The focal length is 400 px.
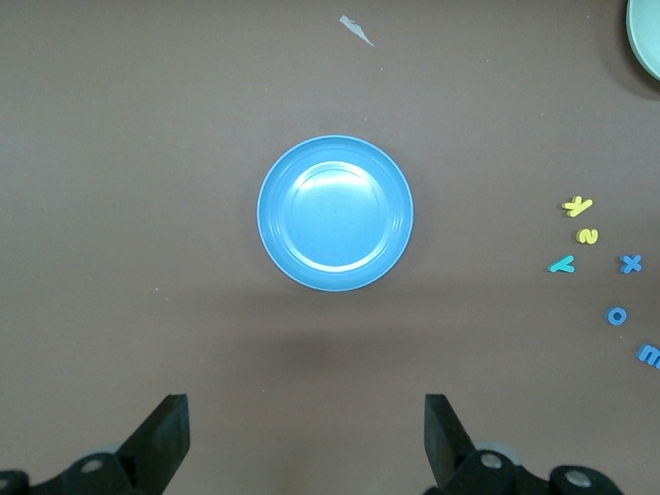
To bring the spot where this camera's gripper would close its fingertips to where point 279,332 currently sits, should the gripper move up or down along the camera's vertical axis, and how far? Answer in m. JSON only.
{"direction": "down", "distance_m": 0.048}

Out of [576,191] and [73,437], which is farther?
[73,437]

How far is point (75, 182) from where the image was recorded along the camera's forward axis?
0.523m

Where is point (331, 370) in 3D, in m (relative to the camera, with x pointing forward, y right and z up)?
(0.557, -0.002, -0.165)

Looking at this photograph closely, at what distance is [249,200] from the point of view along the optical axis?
527mm

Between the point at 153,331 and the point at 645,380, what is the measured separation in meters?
0.695

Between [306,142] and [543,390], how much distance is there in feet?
1.557

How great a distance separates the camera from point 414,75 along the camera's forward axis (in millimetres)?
510

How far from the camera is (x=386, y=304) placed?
0.546 m

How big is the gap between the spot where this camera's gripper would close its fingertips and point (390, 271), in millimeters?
388

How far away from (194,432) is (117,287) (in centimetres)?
23.2

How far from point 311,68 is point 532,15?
11.33 inches

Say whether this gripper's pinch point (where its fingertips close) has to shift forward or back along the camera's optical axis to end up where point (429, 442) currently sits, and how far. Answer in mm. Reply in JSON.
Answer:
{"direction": "back", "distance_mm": 23}

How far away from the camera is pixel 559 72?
0.511 meters

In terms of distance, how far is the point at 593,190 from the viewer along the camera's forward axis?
1.737ft

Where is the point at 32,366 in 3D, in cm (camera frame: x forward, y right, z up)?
(55.2, -42.0, -16.0)

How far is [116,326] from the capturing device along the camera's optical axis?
1.793 ft

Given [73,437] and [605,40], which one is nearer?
[605,40]

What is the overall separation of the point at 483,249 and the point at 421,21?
0.304 m

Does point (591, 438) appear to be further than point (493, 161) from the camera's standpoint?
Yes

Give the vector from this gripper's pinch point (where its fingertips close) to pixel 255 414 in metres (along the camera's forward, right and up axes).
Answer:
(0.399, -0.100, -0.167)

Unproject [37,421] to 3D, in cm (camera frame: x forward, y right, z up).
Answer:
(56.2, -41.9, -24.0)

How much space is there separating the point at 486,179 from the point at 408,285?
0.567ft

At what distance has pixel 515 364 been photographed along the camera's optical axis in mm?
558

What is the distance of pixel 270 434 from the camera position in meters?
0.568
